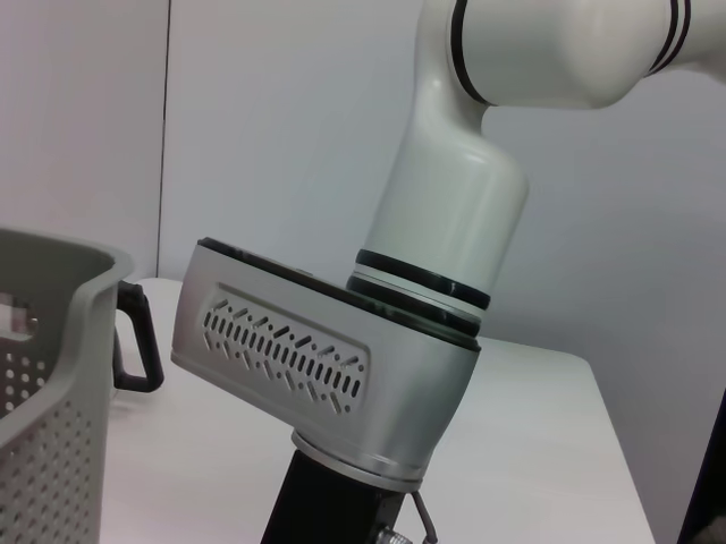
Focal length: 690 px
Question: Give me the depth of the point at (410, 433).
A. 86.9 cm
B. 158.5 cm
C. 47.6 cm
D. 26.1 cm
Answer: D

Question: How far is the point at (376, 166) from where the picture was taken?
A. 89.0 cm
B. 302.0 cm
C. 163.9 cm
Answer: A

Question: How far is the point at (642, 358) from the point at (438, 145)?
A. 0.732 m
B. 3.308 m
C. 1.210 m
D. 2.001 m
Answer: A

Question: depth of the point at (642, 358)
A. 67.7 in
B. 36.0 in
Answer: B

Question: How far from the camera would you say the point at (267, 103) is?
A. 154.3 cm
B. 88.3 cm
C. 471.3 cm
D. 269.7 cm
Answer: B

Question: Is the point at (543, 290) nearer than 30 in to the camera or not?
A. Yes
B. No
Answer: B

